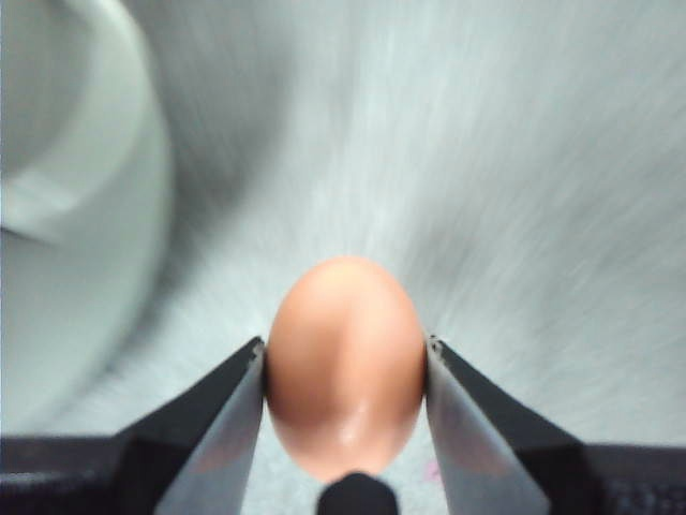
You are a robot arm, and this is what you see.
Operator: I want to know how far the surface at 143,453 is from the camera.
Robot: 6.4 cm
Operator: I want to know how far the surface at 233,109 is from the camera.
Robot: 24.7 cm
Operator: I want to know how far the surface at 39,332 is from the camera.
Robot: 17.1 cm
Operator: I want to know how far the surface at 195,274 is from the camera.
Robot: 23.7 cm
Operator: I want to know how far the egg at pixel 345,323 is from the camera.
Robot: 11.4 cm
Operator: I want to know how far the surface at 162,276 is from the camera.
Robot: 23.7 cm
